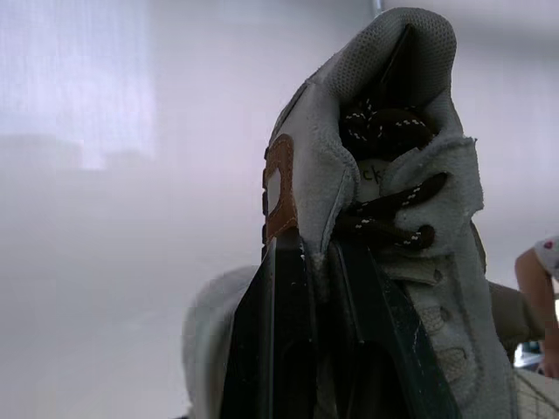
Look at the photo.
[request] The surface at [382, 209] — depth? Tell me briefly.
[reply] It's about 9.0 cm away.
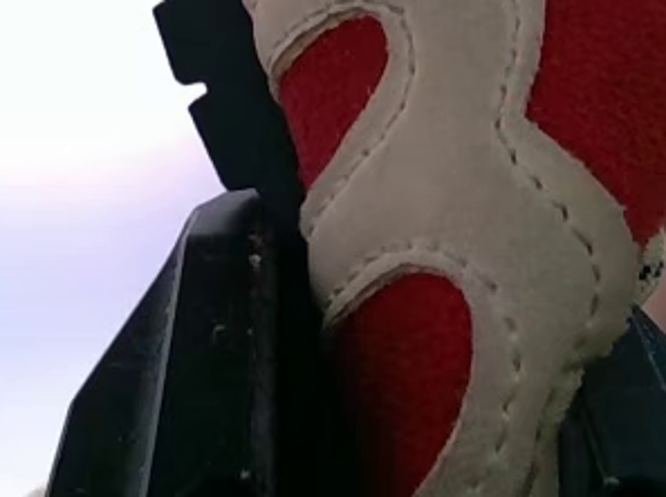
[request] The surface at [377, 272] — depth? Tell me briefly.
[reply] It's about 6.7 cm away.
